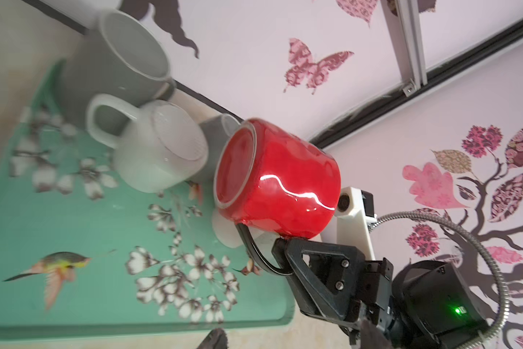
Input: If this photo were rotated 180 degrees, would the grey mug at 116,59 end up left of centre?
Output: no
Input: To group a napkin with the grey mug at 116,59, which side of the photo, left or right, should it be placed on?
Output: left
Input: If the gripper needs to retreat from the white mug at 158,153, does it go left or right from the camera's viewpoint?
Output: right
